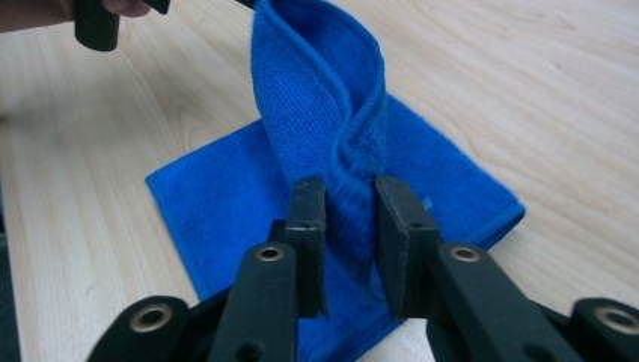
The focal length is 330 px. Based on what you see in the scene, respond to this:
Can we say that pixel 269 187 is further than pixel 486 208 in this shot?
Yes

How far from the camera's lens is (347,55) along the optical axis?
0.507 feet

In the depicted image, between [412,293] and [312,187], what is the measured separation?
0.041 m

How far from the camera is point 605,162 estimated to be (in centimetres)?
18.3

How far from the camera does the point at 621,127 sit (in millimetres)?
196

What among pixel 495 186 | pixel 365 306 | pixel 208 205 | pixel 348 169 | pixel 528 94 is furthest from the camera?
pixel 528 94

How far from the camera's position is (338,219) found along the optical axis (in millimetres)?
96

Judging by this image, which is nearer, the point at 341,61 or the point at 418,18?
the point at 341,61

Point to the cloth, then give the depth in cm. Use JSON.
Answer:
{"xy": [324, 97], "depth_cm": 12.9}

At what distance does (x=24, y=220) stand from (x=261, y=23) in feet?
0.631

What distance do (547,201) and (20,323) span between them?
279 mm

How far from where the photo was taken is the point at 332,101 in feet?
0.413

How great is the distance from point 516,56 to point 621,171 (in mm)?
111

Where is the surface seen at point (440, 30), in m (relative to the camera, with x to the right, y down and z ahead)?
(0.103, -0.126, 0.275)

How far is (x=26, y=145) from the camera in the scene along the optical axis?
24.5 cm

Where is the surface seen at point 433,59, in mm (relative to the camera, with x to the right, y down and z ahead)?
(88, -94, 253)

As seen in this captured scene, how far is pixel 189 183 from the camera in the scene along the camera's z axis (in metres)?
0.184

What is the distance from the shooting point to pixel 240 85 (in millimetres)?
260
